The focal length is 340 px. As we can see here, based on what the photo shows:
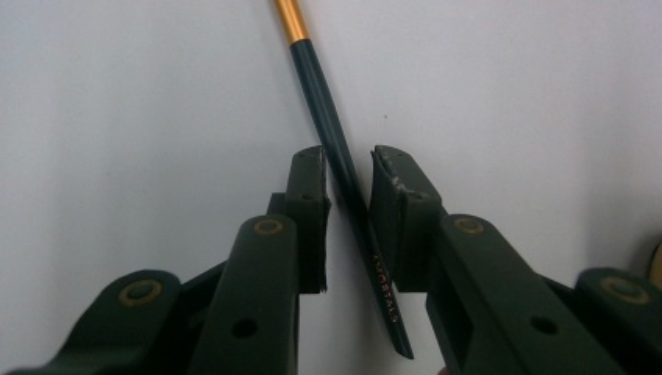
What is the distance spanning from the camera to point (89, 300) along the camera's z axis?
0.372 feet

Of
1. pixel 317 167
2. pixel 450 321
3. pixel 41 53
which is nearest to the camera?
pixel 450 321

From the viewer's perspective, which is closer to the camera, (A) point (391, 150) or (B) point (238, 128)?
(A) point (391, 150)

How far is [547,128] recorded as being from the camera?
0.117 meters

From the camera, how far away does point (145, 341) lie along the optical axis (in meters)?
0.048

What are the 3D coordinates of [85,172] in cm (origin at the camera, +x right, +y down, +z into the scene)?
(-8.3, -0.5, 11.3)

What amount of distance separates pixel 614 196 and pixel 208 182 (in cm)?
14.0

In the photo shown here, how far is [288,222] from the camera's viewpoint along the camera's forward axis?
0.239ft

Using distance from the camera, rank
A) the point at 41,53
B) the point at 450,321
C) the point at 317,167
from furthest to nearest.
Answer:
1. the point at 41,53
2. the point at 317,167
3. the point at 450,321

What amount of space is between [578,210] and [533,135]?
0.031 metres

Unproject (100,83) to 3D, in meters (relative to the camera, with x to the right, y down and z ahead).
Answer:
(-0.077, -0.035, 0.113)

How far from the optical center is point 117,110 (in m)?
0.114

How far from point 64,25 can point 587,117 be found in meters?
0.181

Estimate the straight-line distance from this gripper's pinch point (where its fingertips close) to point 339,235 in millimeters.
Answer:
12

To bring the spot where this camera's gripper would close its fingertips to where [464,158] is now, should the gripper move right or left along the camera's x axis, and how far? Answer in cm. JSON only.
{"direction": "right", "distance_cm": 3.7}

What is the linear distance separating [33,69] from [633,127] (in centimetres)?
20.6

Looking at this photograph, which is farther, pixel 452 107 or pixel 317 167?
pixel 452 107

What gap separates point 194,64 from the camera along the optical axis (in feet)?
0.375

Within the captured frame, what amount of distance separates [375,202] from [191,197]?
6.3 cm

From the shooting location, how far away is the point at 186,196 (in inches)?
4.49

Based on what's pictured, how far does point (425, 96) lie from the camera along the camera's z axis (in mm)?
116

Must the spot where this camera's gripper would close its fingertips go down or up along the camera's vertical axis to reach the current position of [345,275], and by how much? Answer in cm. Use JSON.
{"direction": "down", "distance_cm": 2.4}

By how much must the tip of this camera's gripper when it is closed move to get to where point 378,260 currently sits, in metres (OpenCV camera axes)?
(0.007, 0.017, -0.001)

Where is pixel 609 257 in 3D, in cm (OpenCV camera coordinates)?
(9.8, 2.4, 11.8)

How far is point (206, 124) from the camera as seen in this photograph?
0.375 ft

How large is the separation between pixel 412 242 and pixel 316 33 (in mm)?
79

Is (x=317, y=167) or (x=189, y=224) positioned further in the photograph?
(x=189, y=224)
